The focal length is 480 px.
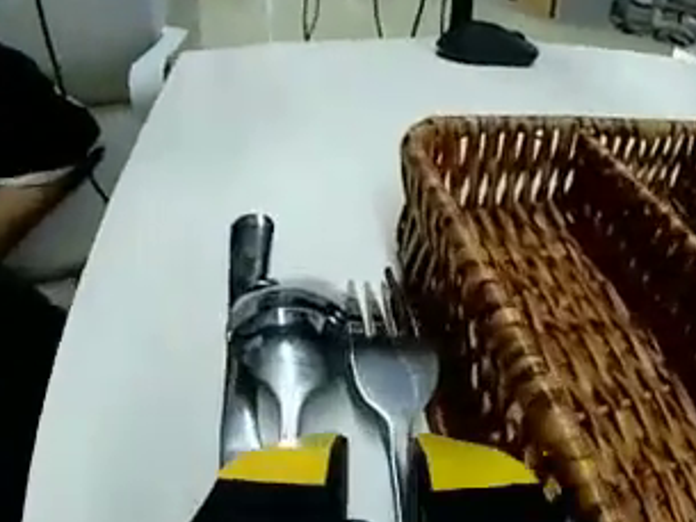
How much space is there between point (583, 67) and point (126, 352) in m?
0.483

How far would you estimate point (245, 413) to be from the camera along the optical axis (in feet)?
0.461

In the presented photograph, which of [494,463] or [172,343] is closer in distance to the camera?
[494,463]

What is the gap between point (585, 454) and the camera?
0.255 feet

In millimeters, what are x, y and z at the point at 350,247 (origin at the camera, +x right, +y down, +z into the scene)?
(1, -6, 206)

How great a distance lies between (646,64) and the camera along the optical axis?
467 millimetres

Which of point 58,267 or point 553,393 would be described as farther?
point 58,267

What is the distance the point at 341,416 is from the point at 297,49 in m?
0.398

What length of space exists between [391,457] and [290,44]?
43.0 cm

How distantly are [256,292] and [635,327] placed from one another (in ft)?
0.476

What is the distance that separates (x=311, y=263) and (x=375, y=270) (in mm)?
26

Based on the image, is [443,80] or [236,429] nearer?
[236,429]

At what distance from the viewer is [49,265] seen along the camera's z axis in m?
0.606

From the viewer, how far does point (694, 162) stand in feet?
0.677

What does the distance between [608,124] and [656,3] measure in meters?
5.409

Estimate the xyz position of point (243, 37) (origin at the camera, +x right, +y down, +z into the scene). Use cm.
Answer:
(-75.9, -157.9, 311.6)

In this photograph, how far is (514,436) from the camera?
0.330ft

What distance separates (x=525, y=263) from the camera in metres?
0.190

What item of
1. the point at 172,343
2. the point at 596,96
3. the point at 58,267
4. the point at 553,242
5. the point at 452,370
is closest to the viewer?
the point at 452,370

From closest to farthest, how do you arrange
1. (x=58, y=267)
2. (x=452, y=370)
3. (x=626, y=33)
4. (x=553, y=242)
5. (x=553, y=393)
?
1. (x=553, y=393)
2. (x=452, y=370)
3. (x=553, y=242)
4. (x=58, y=267)
5. (x=626, y=33)

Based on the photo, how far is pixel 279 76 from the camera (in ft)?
1.242

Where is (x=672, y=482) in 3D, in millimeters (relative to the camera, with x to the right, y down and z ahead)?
(96, 69, 110)

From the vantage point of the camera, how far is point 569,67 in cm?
42.6
